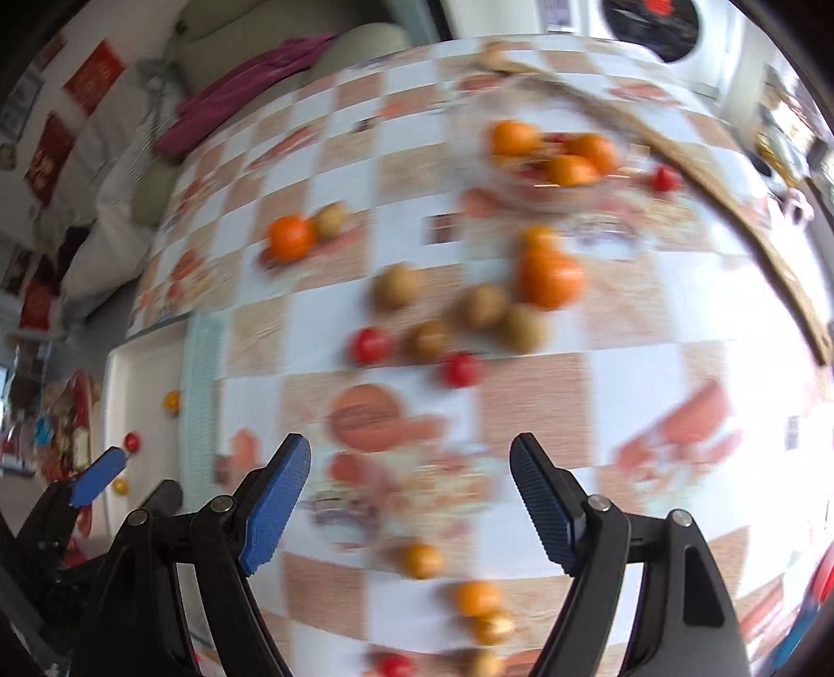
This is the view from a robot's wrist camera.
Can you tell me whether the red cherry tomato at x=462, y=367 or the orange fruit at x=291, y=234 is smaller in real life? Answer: red cherry tomato
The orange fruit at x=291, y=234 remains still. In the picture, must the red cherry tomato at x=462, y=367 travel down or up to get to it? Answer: up
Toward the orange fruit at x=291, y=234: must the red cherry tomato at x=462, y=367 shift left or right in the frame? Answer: left
